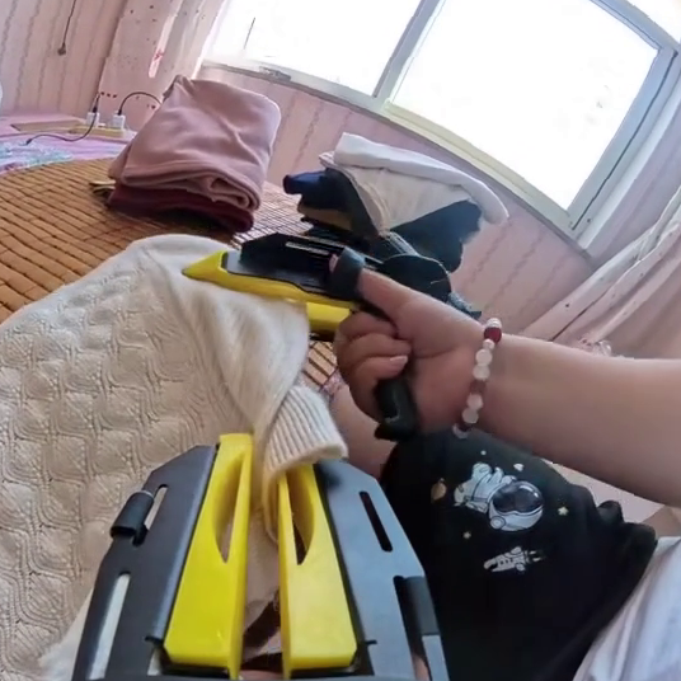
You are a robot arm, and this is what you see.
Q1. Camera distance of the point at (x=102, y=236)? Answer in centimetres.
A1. Around 47.5 centimetres.

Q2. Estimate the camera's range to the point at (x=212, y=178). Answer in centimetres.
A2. 53.5 centimetres, roughly.

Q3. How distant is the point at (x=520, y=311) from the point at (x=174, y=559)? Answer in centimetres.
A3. Estimated: 189.7 centimetres.

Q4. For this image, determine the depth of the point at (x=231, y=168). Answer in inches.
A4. Roughly 21.9 inches from the viewpoint.

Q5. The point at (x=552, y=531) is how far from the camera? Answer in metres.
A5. I'd say 0.219 metres.

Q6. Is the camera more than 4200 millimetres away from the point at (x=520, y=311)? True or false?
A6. false

